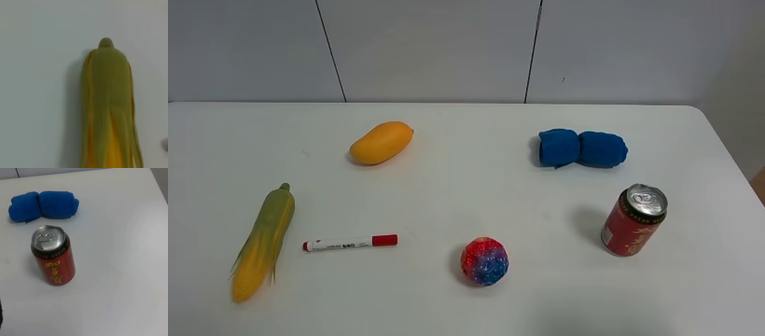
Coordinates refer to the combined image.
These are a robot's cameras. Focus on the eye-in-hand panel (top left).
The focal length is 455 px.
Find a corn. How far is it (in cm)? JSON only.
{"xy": [108, 147], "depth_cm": 35.8}
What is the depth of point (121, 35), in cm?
49.7
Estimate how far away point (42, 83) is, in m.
0.46
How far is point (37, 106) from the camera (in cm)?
43.9
